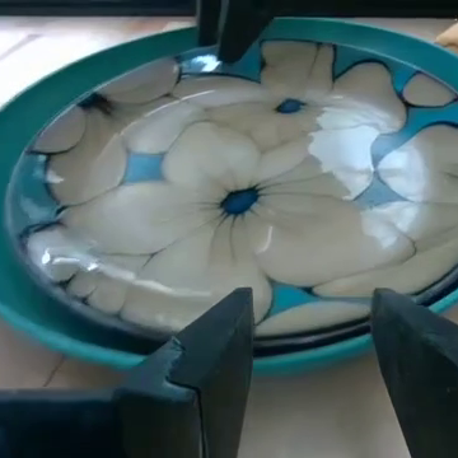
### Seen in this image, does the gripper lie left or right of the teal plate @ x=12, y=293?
right

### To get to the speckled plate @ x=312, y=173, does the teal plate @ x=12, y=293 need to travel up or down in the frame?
up

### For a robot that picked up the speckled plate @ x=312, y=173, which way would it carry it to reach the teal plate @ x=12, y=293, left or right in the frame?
left

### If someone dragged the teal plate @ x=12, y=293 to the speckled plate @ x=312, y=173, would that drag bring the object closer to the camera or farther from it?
farther

